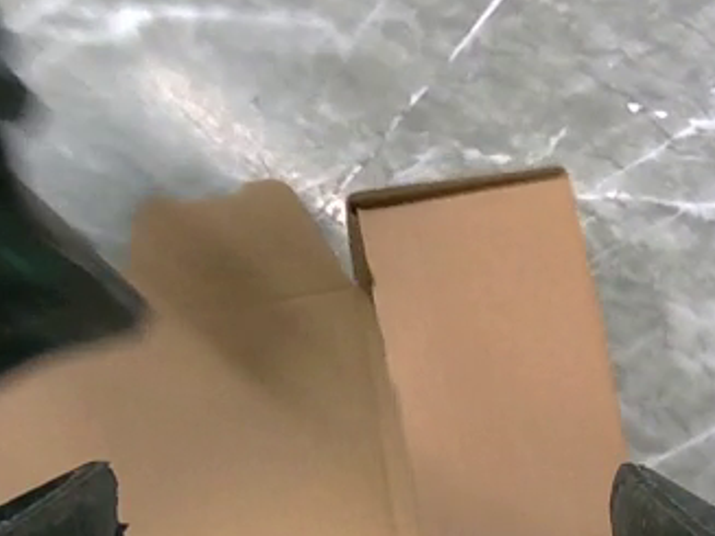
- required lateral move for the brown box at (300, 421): left
